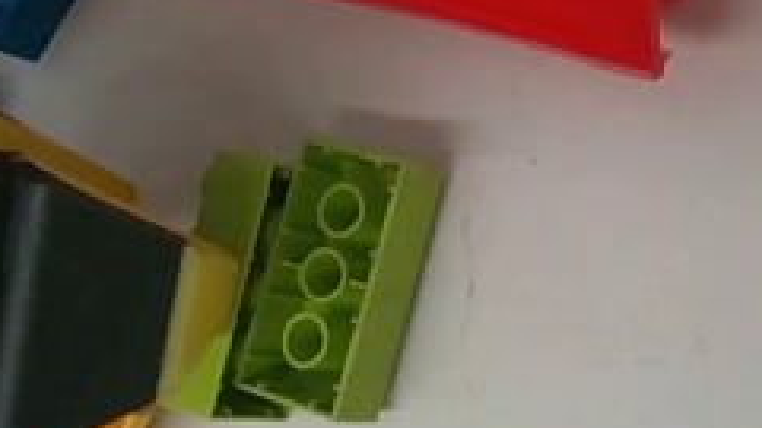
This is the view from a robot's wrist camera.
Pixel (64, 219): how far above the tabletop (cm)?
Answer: 9.8 centimeters.
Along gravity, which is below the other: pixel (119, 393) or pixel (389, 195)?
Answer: Pixel (389, 195).
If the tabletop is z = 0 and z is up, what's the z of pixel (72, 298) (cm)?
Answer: 9.0 centimeters.
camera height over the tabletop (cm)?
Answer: 27.3 centimeters.
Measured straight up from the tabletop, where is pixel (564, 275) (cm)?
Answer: 0.0 centimeters.
